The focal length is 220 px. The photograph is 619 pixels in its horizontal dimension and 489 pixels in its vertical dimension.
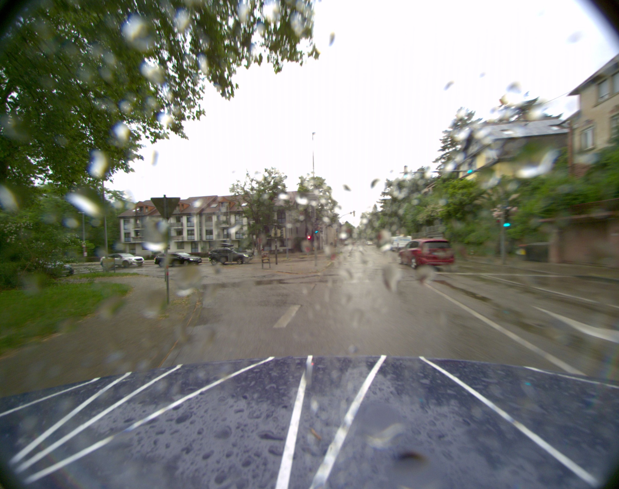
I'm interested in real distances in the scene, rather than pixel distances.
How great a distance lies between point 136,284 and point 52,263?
3.30 m

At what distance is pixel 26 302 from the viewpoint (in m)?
7.17

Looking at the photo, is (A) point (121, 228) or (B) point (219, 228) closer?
(B) point (219, 228)

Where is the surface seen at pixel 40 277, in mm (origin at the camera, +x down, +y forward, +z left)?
(1370, 9874, 12274)

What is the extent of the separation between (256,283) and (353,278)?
4.60 metres

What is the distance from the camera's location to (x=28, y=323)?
15.8 ft

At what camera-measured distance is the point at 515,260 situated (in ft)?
50.4

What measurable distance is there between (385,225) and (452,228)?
28551 millimetres

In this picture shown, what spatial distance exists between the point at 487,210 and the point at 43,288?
32.5 meters

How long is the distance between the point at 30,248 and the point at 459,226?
3079 cm

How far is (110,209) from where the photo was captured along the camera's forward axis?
54588mm

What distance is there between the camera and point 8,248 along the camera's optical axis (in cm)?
990

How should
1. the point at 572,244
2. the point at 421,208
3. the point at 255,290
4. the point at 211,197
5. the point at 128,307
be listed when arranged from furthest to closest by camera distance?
the point at 211,197, the point at 421,208, the point at 572,244, the point at 255,290, the point at 128,307

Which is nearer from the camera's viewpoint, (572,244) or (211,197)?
(572,244)

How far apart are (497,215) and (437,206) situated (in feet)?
44.2

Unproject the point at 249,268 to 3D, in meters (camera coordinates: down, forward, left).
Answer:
(1.72, 17.21, 4.85)

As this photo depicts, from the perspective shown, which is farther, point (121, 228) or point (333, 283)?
point (121, 228)

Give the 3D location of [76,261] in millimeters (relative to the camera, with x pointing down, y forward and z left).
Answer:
(741, 11159, 12052)

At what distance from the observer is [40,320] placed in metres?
5.10

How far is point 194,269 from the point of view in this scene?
1862 cm

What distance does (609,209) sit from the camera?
37.8 ft

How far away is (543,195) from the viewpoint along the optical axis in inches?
495

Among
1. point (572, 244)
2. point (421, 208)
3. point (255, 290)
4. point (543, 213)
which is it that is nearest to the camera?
point (255, 290)
